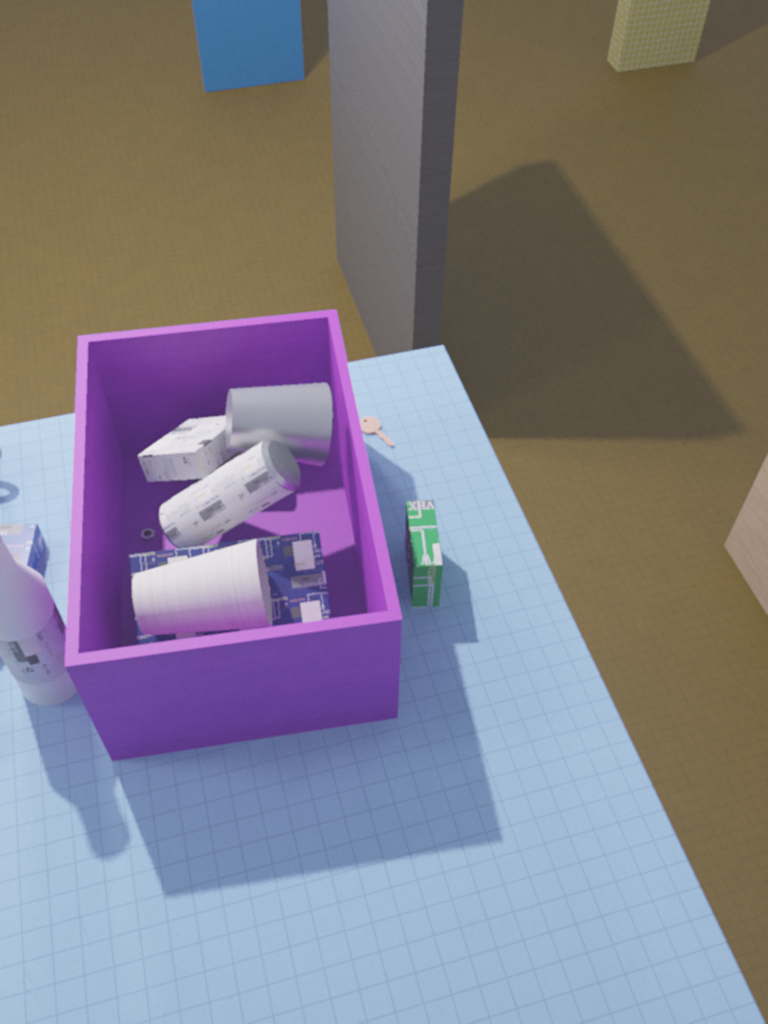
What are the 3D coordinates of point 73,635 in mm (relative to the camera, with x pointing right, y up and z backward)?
(-241, -96, -750)

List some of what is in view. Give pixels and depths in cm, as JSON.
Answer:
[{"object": "box", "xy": [423, 553], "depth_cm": 92.3}, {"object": "can", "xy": [230, 495], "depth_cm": 86.5}]

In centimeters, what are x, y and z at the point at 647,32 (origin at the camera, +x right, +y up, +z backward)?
(91.7, 166.9, -336.5)

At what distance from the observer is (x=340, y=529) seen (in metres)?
1.03

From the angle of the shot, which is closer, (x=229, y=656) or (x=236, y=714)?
(x=229, y=656)

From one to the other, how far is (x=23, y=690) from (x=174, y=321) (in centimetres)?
184.9

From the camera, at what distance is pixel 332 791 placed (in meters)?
0.85

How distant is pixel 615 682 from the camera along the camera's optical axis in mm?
1924

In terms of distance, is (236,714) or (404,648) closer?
(236,714)

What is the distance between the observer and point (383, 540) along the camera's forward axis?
81.0 centimetres

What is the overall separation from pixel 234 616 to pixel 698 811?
1258mm

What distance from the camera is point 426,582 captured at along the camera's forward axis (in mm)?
935

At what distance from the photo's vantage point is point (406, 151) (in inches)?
72.29

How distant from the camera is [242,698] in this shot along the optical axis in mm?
817

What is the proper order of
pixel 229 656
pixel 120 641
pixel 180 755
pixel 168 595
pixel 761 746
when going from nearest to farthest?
pixel 229 656, pixel 168 595, pixel 180 755, pixel 120 641, pixel 761 746

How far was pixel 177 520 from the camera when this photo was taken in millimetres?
888

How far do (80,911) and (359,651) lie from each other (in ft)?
1.01

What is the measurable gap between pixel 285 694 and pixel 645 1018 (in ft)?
1.23
